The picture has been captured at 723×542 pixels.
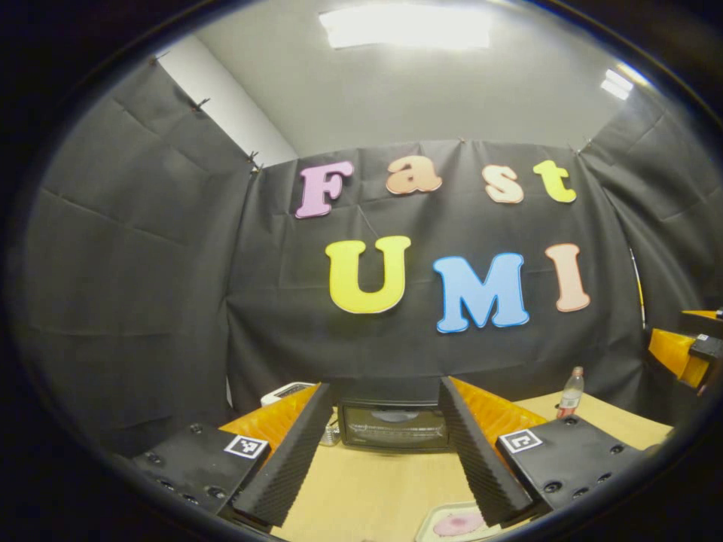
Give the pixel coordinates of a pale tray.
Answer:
[456,523]

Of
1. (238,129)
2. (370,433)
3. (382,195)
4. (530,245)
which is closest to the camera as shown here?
(370,433)

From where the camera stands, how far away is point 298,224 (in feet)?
3.599

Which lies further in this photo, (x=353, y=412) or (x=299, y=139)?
(x=299, y=139)

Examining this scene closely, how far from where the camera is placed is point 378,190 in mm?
1063

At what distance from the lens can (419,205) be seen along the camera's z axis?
98.6cm

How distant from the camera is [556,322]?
69.2cm

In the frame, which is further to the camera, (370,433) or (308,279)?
(308,279)

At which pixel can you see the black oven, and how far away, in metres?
[392,427], 0.477 metres

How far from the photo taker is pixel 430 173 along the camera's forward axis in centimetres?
102.0

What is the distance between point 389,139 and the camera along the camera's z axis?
2.347m

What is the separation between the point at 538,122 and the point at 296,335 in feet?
9.817

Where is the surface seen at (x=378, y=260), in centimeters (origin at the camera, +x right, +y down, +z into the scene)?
(6.7, -4.6, 94.9)

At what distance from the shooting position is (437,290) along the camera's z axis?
0.858m

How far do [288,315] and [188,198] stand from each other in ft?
2.463

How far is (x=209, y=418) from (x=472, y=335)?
113.3 cm

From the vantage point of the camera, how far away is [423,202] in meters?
0.984

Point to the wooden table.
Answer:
(362, 493)

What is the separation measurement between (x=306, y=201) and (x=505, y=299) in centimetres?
102.3

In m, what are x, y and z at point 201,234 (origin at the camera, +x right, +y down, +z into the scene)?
(-0.720, -0.188, 0.898)
